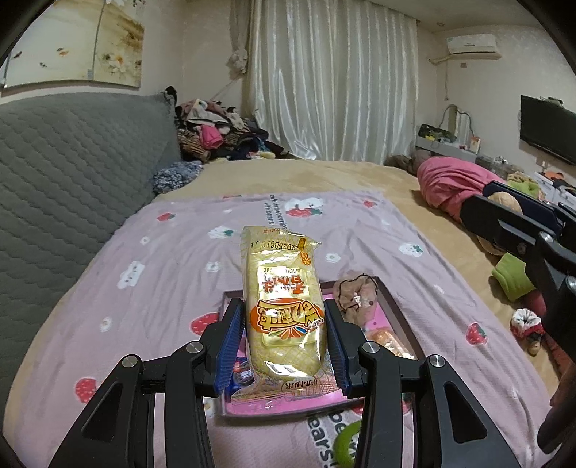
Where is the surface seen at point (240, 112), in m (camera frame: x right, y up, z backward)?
(-0.527, 1.382, -2.248)

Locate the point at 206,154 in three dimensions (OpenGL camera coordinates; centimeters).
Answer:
(-59.5, 58.8, -151.8)

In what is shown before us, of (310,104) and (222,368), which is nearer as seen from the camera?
(222,368)

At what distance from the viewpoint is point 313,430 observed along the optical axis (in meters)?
0.21

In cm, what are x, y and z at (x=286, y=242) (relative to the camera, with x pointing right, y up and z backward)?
(-0.1, -0.5, -12.7)

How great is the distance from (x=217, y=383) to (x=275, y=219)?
633mm

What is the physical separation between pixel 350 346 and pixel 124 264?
58.7 cm

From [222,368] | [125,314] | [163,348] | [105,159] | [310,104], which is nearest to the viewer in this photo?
[222,368]

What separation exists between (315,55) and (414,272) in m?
2.54

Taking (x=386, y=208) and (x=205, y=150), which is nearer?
(x=386, y=208)

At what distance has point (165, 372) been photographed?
0.06m

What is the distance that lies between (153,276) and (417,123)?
11.098 feet

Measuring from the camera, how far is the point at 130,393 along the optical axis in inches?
1.73

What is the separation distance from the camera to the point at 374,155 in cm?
264.9

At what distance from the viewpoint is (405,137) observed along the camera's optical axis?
2.60 m

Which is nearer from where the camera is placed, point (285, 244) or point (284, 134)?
point (285, 244)

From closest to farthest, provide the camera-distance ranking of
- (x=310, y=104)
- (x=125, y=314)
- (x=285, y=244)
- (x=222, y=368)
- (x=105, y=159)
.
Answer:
(x=222, y=368), (x=285, y=244), (x=125, y=314), (x=105, y=159), (x=310, y=104)

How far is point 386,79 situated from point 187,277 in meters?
3.06

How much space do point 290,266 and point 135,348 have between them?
0.35 meters

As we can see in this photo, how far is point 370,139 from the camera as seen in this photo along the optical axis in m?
2.54

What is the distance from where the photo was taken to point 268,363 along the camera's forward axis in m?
0.09

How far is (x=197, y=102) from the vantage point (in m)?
1.59

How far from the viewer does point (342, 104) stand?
2275 millimetres
